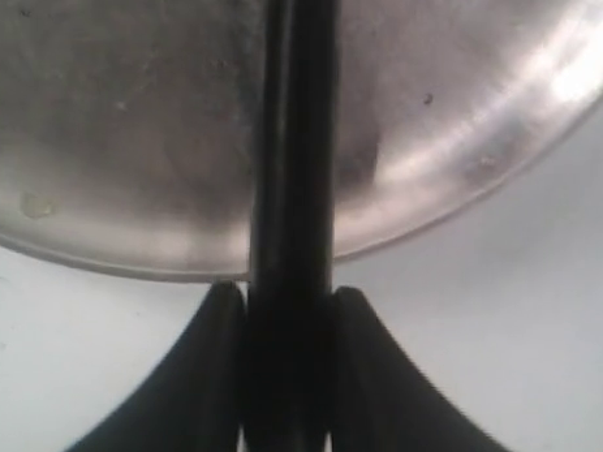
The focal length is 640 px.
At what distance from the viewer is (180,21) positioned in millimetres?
159

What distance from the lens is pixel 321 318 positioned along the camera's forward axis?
0.114 meters

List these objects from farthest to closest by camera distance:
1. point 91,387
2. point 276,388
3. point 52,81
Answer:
point 91,387 > point 52,81 > point 276,388

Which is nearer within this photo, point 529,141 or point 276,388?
point 276,388

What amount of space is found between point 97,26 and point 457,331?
138 millimetres

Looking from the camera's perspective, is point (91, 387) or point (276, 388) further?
point (91, 387)

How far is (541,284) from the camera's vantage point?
0.200m

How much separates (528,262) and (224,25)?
0.114 meters

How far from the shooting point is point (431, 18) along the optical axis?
0.538 feet

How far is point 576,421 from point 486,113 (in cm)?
11.3

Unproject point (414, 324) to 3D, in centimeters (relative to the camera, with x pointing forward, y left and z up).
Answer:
(20.4, -3.6, -3.1)

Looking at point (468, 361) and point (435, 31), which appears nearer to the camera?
point (435, 31)

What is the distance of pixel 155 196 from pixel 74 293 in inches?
1.73

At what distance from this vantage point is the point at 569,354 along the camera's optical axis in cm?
21.0

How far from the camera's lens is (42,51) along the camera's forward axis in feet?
0.527

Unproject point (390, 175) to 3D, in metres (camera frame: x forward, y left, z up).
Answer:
(0.179, -0.025, 0.014)

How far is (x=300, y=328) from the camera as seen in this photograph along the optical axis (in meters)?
0.112

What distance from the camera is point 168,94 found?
0.545 feet

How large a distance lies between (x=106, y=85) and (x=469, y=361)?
139mm

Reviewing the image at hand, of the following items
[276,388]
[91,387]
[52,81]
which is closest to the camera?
[276,388]

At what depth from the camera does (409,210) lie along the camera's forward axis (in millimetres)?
184

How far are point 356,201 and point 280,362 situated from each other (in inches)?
3.10

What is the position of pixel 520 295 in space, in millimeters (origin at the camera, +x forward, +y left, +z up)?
(201, -67, -21)
